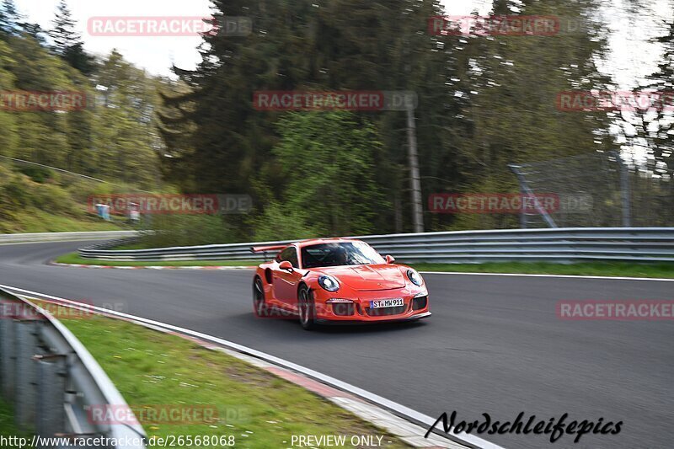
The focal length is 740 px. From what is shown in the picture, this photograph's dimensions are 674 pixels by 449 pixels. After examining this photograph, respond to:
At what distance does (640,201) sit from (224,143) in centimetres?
2554

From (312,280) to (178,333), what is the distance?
2080mm

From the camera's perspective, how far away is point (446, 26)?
3022cm

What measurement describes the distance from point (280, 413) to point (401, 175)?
80.7 ft

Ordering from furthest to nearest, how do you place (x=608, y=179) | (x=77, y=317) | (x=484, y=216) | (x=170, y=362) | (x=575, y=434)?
(x=484, y=216) > (x=608, y=179) > (x=77, y=317) > (x=170, y=362) > (x=575, y=434)

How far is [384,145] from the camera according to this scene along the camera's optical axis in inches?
1161

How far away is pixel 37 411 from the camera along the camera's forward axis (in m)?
4.63

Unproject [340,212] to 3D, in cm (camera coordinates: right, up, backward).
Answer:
(16, 48, -3028)

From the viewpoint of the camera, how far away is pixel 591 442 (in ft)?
15.8

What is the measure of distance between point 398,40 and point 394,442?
25.9m

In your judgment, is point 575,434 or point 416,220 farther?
point 416,220

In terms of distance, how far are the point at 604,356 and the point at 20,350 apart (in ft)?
17.4

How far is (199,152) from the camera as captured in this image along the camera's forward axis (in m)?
37.8

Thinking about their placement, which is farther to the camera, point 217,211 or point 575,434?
point 217,211

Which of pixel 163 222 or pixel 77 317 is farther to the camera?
pixel 163 222

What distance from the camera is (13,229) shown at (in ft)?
181

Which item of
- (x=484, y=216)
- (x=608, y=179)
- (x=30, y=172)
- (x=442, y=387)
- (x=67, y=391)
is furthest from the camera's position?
(x=30, y=172)

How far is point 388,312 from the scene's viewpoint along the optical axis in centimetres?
948

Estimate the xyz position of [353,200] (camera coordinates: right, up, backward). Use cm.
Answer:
(68, 102, -3072)

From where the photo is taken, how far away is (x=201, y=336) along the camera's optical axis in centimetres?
1001

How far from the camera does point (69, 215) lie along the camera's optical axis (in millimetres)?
64125

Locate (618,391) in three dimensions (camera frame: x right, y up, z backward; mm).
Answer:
(2268, -1342, -5941)

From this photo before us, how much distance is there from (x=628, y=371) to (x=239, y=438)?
3.62 metres
